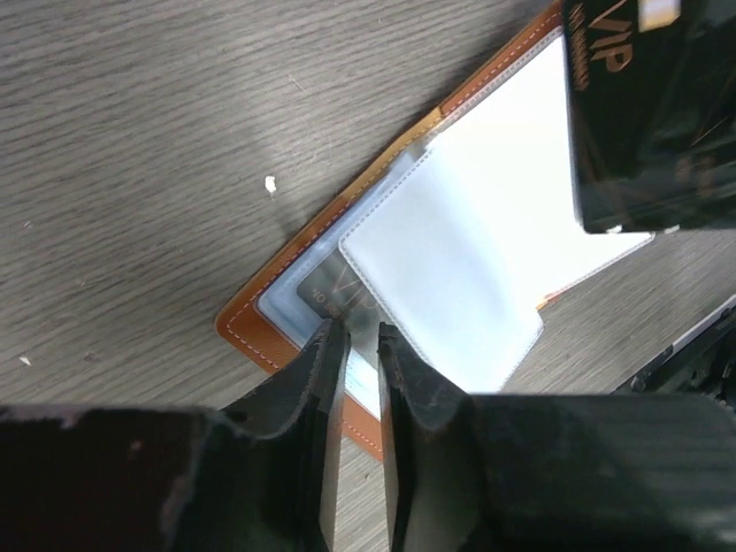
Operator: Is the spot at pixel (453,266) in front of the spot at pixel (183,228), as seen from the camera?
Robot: no
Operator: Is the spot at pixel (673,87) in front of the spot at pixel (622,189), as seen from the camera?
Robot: yes
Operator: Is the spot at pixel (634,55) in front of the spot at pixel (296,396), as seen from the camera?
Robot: no
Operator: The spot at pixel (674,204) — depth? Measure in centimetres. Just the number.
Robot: 14.7
